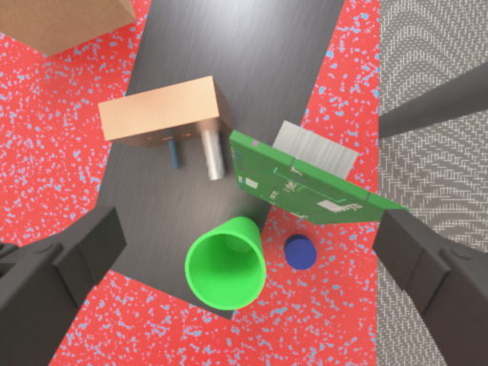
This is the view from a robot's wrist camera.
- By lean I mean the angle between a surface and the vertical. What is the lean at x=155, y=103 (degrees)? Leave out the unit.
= 90
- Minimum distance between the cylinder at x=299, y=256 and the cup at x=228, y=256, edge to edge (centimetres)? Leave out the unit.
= 3.0
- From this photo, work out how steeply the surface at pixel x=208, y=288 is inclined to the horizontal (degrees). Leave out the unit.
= 84
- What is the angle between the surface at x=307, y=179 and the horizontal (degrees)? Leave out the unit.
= 72
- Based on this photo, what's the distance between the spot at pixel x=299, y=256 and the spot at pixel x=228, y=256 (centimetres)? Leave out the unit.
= 8.5
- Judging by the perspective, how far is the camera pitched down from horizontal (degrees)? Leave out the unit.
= 82
